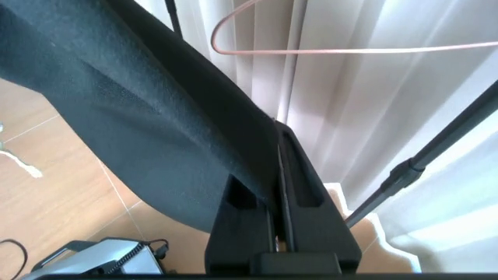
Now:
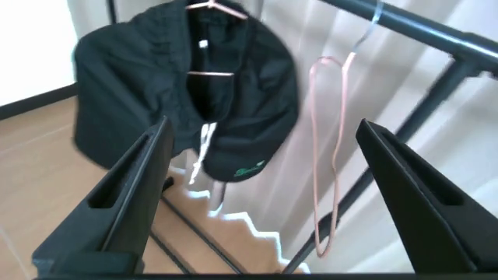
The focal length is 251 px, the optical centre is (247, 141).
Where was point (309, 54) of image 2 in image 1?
out of view
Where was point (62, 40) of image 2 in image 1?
out of view
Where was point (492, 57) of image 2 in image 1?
out of view
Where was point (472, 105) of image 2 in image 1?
out of view
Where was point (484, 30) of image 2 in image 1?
out of view
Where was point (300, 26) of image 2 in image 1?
out of view
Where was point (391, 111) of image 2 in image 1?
out of view
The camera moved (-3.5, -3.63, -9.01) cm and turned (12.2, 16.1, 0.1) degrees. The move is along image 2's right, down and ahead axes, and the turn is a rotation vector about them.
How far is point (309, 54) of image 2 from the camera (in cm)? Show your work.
Same point in image 1: out of view, so can't triangulate
Depth: about 66.4 cm
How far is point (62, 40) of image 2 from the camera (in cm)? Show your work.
Same point in image 1: out of view, so can't triangulate
Depth: about 153.0 cm
